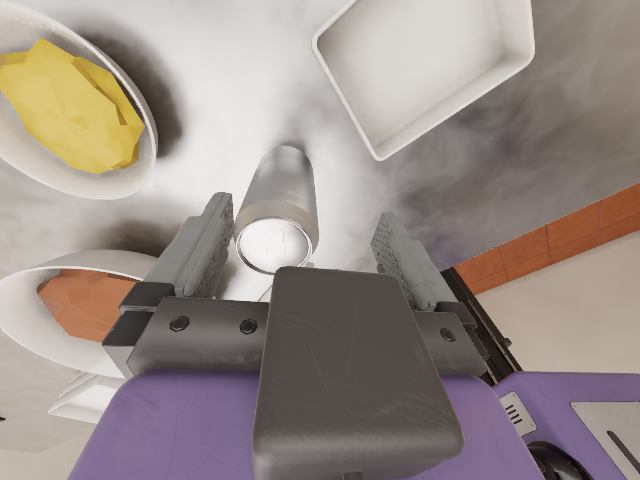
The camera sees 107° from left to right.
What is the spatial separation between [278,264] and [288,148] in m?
0.145

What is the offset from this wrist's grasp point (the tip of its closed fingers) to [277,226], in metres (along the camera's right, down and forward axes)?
(-0.023, 0.003, 0.014)

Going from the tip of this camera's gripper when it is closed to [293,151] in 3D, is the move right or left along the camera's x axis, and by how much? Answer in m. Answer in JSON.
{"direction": "left", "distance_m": 0.022}

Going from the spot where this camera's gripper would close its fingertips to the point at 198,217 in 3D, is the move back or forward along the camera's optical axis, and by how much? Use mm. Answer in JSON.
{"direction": "back", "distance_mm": 42}

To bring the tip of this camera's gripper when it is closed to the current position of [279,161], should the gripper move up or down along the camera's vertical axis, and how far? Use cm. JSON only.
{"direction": "up", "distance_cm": 6.5}

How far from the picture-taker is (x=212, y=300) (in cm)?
7.0

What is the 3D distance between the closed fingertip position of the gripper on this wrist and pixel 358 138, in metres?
0.179

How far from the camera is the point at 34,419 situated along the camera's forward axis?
76.7 cm

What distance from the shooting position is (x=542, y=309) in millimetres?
1665

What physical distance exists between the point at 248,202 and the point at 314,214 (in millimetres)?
52

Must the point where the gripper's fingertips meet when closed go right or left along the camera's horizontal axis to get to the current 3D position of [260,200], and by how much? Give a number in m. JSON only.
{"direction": "left", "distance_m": 0.036}

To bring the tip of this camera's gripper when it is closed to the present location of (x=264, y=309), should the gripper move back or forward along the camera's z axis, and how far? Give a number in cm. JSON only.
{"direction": "back", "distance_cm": 8.7}

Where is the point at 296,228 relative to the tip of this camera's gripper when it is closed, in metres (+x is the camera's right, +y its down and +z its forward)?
(-0.009, 0.004, 0.016)

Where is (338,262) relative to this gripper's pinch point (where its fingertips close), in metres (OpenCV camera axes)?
(0.040, 0.052, 0.256)

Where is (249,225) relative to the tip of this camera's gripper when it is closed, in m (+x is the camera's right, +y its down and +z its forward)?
(-0.041, 0.003, 0.008)

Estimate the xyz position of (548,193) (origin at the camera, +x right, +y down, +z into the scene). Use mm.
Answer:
(340, -69, 351)

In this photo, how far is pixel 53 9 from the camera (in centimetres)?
20.6

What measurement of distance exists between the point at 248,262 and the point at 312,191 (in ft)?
0.291

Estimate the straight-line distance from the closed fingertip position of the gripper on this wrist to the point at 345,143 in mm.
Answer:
174

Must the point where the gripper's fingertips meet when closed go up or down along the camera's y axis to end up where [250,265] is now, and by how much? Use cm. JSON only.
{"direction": "down", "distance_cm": 3.3}
